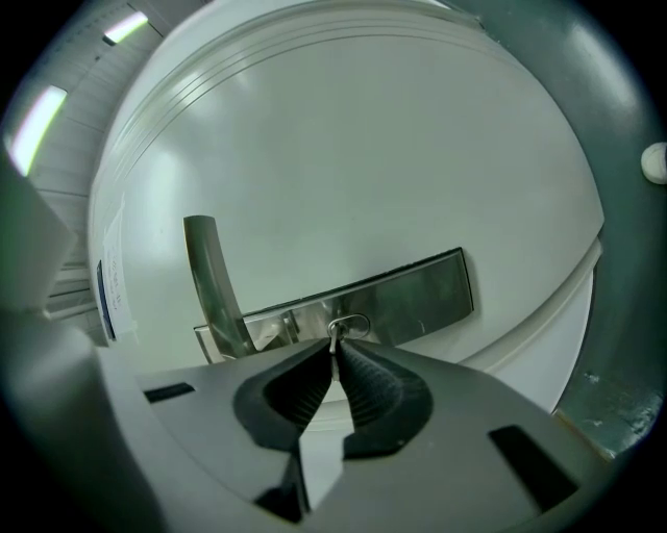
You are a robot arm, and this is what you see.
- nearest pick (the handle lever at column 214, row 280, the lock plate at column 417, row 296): the handle lever
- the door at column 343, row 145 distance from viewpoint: 14.1 centimetres
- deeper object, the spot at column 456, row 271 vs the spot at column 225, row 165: the spot at column 225, row 165
